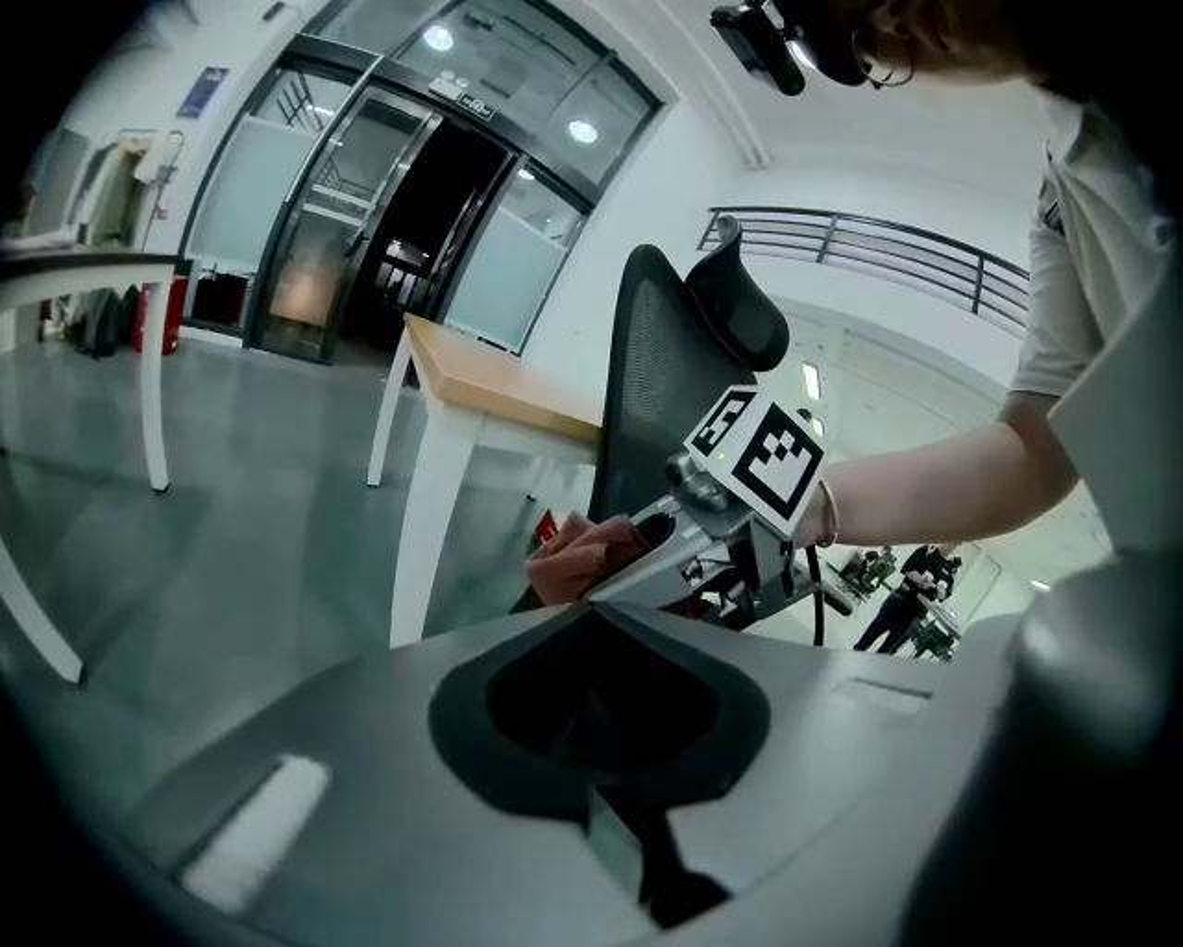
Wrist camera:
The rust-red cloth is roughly 4.6 centimetres across.
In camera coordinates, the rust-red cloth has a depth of 17.9 centimetres.
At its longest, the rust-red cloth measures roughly 8.1 centimetres.
